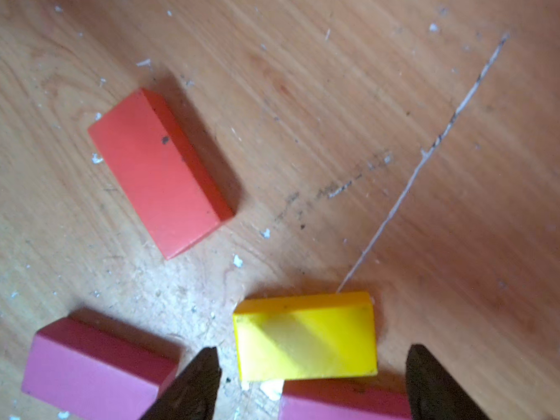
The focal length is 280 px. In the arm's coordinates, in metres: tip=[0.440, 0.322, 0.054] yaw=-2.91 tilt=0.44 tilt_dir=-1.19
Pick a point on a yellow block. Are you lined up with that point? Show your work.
Yellow block: at (301, 337)
Where the gripper would land: (319, 333)
Error right in the picture ≈ -0.007 m
Error up in the picture ≈ -0.002 m
Picture right, in the arm's axes = (cos(yaw), sin(yaw)) = (cos(-2.91), sin(-2.91)) = (-0.973, -0.230)
Picture up, in the arm's axes = (-sin(yaw), cos(yaw)) = (0.230, -0.973)
Move = error right · picture right + error up · picture up = -0.007 · (-0.973, -0.230) + (-0.002) · (0.230, -0.973) = (0.006, 0.004) m
Target = tip + move = (0.440, 0.322) + (0.006, 0.004) = (0.446, 0.326) m
Length of the move = √(0.006² + 0.004²) = 0.007 m
Lined up (within 0.02 m)? 0.007 < 0.02, so yes
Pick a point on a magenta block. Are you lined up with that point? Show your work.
Magenta block: at (95, 375)
Where the gripper would land: (319, 333)
Error right in the picture ≈ -0.099 m
Error up in the picture ≈ -0.022 m
Picture right, in the arm's axes = (cos(yaw), sin(yaw)) = (cos(-2.91), sin(-2.91)) = (-0.973, -0.230)
Picture up, in the arm's axes = (-sin(yaw), cos(yaw)) = (0.230, -0.973)
Move = error right · picture right + error up · picture up = -0.099 · (-0.973, -0.230) + (-0.022) · (0.230, -0.973) = (0.091, 0.044) m
Target = tip + move = (0.440, 0.322) + (0.091, 0.044) = (0.531, 0.366) m
Length of the move = √(0.091² + 0.044²) = 0.101 m
Lined up (within 0.02 m)? 0.101 ≥ 0.02, so no
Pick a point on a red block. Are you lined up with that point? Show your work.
Red block: at (145, 148)
Where the gripper would land: (319, 333)
Error right in the picture ≈ -0.074 m
Error up in the picture ≈ 0.071 m
Picture right, in the arm's axes = (cos(yaw), sin(yaw)) = (cos(-2.91), sin(-2.91)) = (-0.973, -0.230)
Picture up, in the arm's axes = (-sin(yaw), cos(yaw)) = (0.230, -0.973)
Move = error right · picture right + error up · picture up = -0.074 · (-0.973, -0.230) + 0.071 · (0.230, -0.973) = (0.088, -0.052) m
Target = tip + move = (0.440, 0.322) + (0.088, -0.052) = (0.528, 0.270) m
Length of the move = √(0.088² + (-0.052)²) = 0.102 m
Lined up (within 0.02 m)? 0.102 ≥ 0.02, so no
